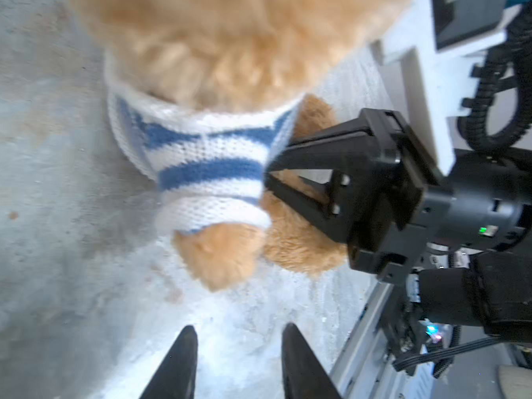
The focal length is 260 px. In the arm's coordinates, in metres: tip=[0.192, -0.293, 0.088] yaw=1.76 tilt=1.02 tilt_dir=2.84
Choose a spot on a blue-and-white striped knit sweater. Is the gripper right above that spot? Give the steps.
Blue-and-white striped knit sweater: pixel (205, 153)
Spot straight below the gripper: (149, 325)
Offset right in the image: about -0.023 m, ignoring height (the point only appears right of the landing spot because of the viewpoint)
Offset up in the image: about 0.057 m
Image right, in the arm's axes = (cos(yaw), sin(yaw)) = (cos(1.76), sin(1.76)) = (-0.188, 0.982)
Image up, in the arm's axes = (-sin(yaw), cos(yaw)) = (-0.982, -0.188)
Move = offset right * image right + offset up * image up = -0.023 * (-0.188, 0.982) + 0.057 * (-0.982, -0.188) = (-0.052, -0.033) m
Target = tip + move = (0.192, -0.293) + (-0.052, -0.033) = (0.140, -0.326) m
Distance to move = sqrt((-0.052)^2 + (-0.033)^2) = 0.062 m
Lined up (within 0.02 m)? 0.062 >= 0.02, so no
